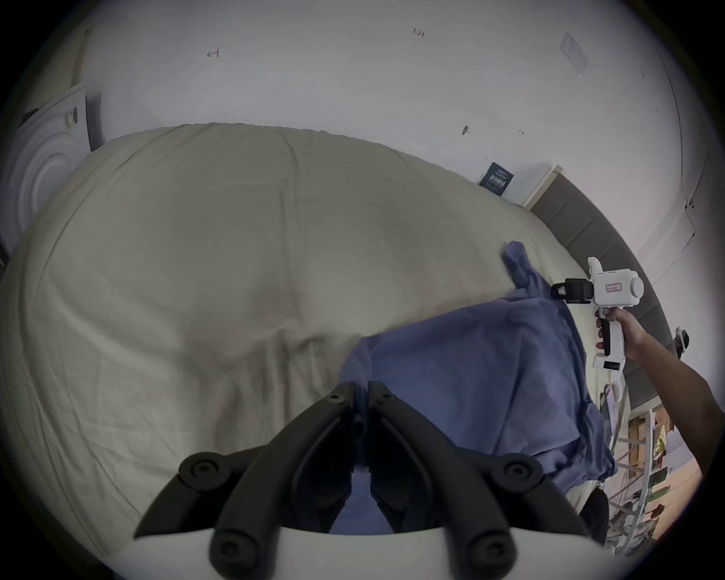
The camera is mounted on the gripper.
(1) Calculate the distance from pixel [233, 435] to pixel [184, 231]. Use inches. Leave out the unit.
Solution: 8.8
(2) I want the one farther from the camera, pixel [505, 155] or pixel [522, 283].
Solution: pixel [505, 155]
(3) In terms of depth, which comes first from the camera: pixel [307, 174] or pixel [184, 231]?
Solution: pixel [184, 231]
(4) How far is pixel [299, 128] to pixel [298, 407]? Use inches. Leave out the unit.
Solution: 32.2
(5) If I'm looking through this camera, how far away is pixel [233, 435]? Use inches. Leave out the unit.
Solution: 4.3
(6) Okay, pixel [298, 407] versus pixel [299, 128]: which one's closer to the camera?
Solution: pixel [298, 407]
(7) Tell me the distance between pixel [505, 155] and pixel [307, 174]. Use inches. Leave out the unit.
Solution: 37.7
